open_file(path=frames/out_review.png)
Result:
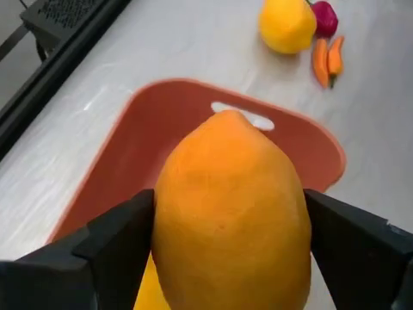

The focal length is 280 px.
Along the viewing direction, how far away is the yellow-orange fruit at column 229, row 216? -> 7.9 cm
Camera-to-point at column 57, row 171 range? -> 25.0 cm
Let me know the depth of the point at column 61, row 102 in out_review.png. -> 28.0 cm
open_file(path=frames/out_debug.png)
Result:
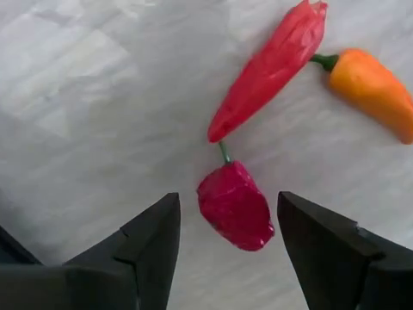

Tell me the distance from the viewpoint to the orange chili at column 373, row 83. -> 9.5 cm
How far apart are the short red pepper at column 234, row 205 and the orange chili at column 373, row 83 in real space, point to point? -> 6.3 cm
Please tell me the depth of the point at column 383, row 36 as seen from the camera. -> 10.1 cm
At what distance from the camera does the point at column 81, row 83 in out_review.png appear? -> 28.8 cm
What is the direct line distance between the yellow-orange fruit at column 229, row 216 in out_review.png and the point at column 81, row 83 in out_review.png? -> 26.7 cm
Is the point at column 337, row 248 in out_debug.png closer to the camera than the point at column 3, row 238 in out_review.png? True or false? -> True
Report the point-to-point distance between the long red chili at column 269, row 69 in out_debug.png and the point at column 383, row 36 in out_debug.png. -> 4.8 cm
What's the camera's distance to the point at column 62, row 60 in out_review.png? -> 28.6 cm
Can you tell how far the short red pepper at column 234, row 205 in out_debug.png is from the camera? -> 10.1 cm
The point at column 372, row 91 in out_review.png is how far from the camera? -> 27.6 cm
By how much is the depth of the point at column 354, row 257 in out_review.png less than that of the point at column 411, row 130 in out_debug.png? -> 3.3 cm
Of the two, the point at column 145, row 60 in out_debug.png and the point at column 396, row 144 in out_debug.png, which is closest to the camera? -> The point at column 145, row 60 in out_debug.png
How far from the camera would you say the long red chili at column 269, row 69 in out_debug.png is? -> 9.0 cm
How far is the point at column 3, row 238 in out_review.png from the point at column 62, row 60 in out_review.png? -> 17.9 cm
